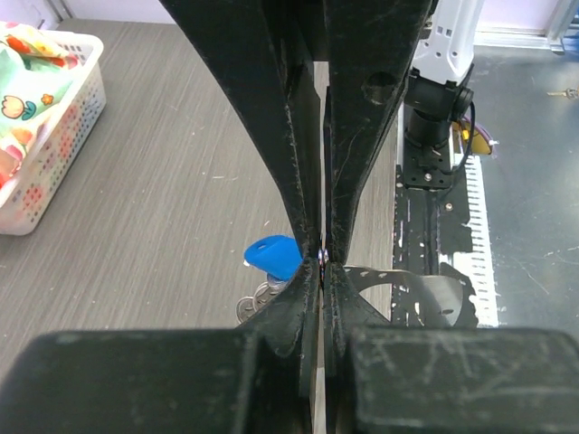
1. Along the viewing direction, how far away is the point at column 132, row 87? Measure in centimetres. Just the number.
73.4
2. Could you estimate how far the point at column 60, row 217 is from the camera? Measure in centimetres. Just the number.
59.2
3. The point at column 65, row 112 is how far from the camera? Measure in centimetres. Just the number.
56.2
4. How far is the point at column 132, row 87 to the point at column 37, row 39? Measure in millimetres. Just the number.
149
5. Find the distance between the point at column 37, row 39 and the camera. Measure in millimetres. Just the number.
631
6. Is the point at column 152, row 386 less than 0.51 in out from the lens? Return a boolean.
False
